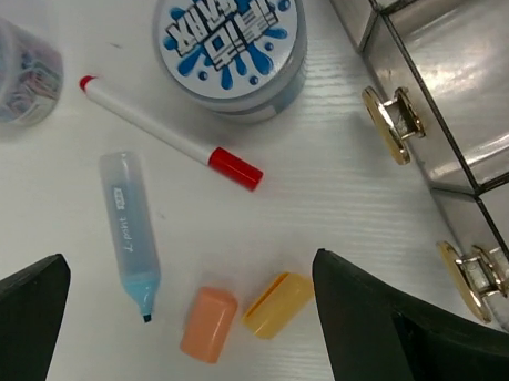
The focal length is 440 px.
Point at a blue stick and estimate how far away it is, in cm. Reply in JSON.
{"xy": [128, 230], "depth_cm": 25.6}
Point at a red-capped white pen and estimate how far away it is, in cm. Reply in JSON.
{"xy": [170, 134], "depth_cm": 25.5}
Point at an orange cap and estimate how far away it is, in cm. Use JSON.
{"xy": [209, 325], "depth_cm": 24.7}
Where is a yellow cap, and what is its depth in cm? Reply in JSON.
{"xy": [278, 305], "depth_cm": 23.4}
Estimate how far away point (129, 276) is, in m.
0.26
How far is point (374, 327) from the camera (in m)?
0.10
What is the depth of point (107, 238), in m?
0.27
